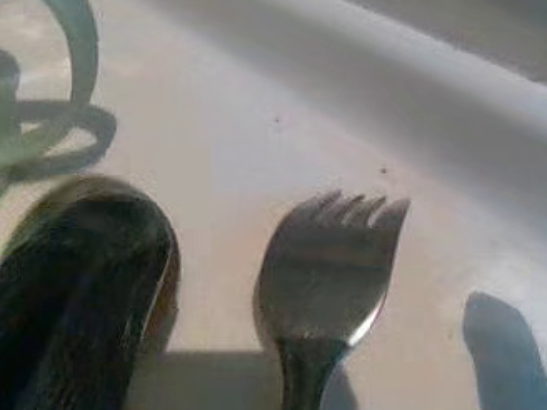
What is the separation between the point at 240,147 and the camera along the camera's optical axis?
197 mm

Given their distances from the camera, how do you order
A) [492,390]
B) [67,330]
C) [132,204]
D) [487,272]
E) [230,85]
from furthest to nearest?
[230,85]
[487,272]
[492,390]
[132,204]
[67,330]

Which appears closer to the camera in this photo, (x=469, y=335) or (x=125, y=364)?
(x=125, y=364)

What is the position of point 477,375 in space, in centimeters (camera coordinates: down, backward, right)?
(3.4, -13.5, 4.1)

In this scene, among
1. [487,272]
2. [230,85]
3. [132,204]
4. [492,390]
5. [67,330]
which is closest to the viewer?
[67,330]

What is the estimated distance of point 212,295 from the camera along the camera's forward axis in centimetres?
15.6

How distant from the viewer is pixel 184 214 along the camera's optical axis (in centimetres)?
17.7

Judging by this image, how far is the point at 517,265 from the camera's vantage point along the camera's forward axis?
0.153 meters

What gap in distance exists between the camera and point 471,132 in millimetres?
164

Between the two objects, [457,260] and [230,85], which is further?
[230,85]

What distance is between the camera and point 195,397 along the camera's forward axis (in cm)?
13.7

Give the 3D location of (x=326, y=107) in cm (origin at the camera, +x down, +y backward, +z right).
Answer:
(-2.9, -20.2, 1.6)

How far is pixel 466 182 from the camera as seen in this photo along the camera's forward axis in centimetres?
16.9

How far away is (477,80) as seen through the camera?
0.527ft

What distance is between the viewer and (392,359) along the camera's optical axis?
0.458ft

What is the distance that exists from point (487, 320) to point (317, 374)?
0.039m

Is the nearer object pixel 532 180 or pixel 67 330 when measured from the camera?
pixel 67 330

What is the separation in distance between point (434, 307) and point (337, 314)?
0.074ft

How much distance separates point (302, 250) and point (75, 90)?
0.229ft

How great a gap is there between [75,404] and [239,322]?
0.078m

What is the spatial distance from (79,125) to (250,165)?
0.195 ft

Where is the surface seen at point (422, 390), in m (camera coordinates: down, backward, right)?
(0.037, -0.134, 0.029)

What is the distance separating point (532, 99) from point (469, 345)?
0.188 feet
